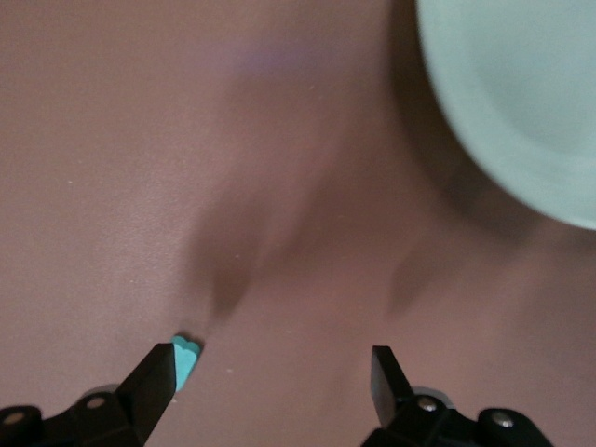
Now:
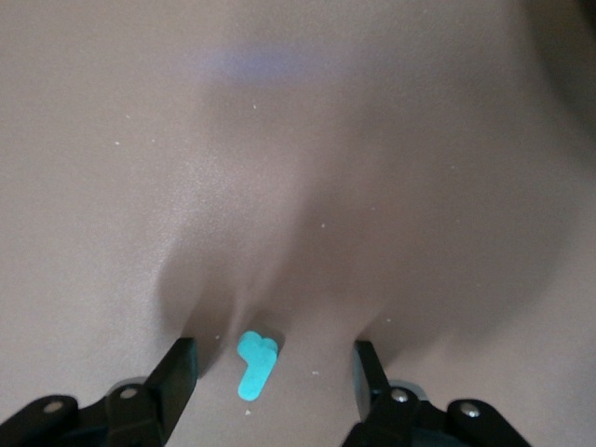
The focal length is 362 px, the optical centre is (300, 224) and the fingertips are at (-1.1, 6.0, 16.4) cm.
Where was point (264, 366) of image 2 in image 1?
[186, 365]
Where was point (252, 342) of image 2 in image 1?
[178, 345]
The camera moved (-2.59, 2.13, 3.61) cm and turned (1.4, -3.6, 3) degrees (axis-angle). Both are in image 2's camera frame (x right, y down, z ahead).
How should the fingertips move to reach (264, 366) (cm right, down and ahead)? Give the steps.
Match in image 1: (186, 365)
Lens distortion: small
Corrected for the turn = (186, 365) rotated by (-1.4, 3.6, -3) degrees = (217, 378)
Disparity in x = 217 - 264 = -47 px
Pixels from centre = 217 - 300 = -83 px
Depth = (focal length * move right - pixels from centre * move ahead) / disparity = (362 * (-2.59) - (-83) * 3.61) / (-47) = (-937.58 - (-299.63)) / (-47) = -637.95 / (-47) = 13.6 cm
Right of the camera = (x - centre x) * depth / focal length = (264 - 300) * 13.6 / 362 = -1.4 cm
Down from the camera = (y - centre y) * depth / focal length = (366 - 224) * 13.6 / 362 = 5.3 cm
Offset = (right, down, depth) - fingertips = (-1.4, 5.3, 13.6) - (-1.1, 6.0, 16.4) = (-0.3, -0.7, -2.8) cm
Between the fingers? maybe
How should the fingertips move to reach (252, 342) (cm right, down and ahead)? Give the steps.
Match in image 1: (178, 345)
Lens distortion: small
Corrected for the turn = (178, 345) rotated by (-1.4, 3.6, -3) degrees = (209, 358)
Disparity in x = 209 - 252 = -43 px
Pixels from centre = 209 - 300 = -91 px
Depth = (focal length * move right - pixels from centre * move ahead) / disparity = (362 * (-2.59) - (-91) * 3.61) / (-43) = (-937.58 - (-328.51)) / (-43) = -609.07 / (-43) = 14.2 cm
Right of the camera = (x - centre x) * depth / focal length = (252 - 300) * 14.2 / 362 = -1.9 cm
Down from the camera = (y - centre y) * depth / focal length = (342 - 224) * 14.2 / 362 = 4.6 cm
Offset = (right, down, depth) - fingertips = (-1.9, 4.6, 14.2) - (-1.1, 6.0, 16.4) = (-0.8, -1.4, -2.2) cm
Between the fingers? maybe
